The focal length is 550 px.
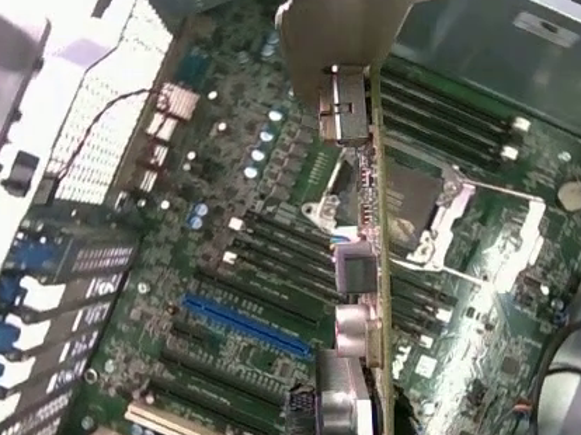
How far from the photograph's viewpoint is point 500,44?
0.286m

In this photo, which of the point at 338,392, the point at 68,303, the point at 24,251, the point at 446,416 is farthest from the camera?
the point at 446,416

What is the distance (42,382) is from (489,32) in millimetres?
305

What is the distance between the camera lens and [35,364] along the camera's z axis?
0.963ft

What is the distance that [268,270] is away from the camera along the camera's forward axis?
369 millimetres

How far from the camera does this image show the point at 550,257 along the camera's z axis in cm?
35.9

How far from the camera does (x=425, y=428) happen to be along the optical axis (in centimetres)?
35.9

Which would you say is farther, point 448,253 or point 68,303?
point 448,253

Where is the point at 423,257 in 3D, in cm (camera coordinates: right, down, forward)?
(8.8, 2.7, 35.9)

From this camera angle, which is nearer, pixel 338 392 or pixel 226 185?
pixel 338 392

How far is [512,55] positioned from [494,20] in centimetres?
3.9

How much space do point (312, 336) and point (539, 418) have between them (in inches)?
6.65

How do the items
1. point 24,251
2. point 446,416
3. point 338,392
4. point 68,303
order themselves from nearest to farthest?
point 338,392 → point 24,251 → point 68,303 → point 446,416

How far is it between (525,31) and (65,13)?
0.315 m

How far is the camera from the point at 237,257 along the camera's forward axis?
367 millimetres

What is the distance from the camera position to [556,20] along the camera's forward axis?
0.235m

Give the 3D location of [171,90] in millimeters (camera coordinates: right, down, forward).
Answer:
(-73, -78, 349)

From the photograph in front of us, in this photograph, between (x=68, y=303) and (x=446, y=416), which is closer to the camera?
(x=68, y=303)

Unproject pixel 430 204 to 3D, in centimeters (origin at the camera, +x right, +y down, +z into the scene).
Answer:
(9.3, -0.9, 36.4)

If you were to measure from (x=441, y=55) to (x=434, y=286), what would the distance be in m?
0.148

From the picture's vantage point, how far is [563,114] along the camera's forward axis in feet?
1.119

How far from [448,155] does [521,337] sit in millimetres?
132

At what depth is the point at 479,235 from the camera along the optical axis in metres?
0.363
